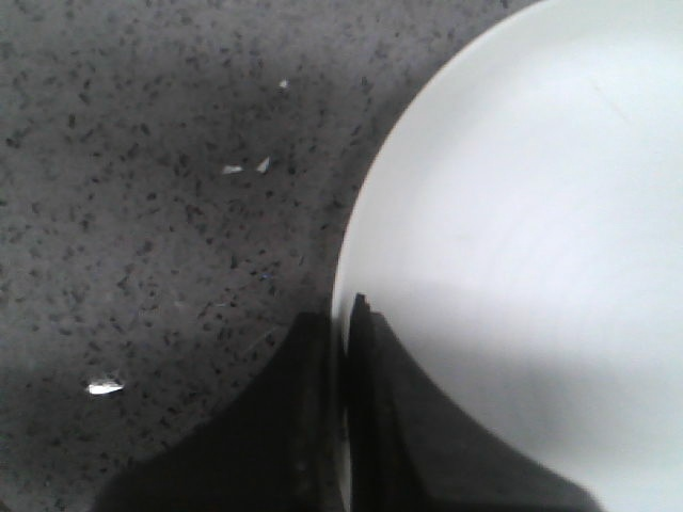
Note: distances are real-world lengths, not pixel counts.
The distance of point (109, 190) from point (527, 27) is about 12 cm.
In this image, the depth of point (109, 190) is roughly 13 cm.
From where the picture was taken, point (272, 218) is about 14 cm away.
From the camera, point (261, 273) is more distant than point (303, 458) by 7 cm.
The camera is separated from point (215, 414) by 13 cm.
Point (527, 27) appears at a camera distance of 14 cm.
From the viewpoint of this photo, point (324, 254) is 14 cm away.
